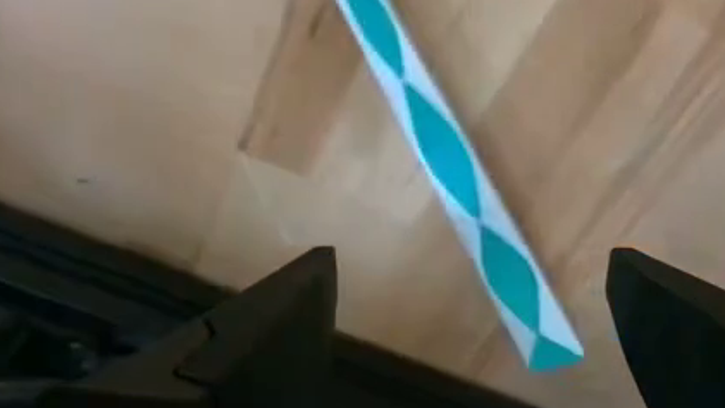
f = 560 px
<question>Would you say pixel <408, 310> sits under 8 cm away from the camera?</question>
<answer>No.</answer>
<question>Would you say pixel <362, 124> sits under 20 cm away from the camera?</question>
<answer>Yes.</answer>
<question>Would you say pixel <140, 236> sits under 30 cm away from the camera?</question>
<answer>Yes.</answer>
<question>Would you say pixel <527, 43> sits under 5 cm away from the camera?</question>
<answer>No.</answer>
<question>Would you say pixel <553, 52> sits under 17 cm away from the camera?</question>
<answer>Yes.</answer>
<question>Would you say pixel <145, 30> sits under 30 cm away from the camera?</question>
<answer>Yes.</answer>
